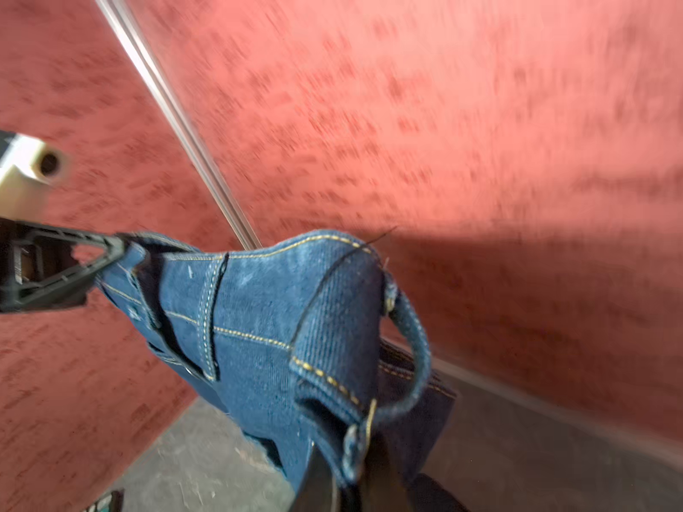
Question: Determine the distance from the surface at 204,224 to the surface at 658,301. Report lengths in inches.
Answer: About 31.7 inches.

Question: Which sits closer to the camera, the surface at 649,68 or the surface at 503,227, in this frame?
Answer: The surface at 649,68.

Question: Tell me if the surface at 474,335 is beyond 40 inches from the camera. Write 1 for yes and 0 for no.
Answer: 0

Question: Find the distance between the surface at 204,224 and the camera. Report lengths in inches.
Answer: About 29.0 inches.

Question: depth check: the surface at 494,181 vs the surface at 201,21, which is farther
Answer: The surface at 201,21.

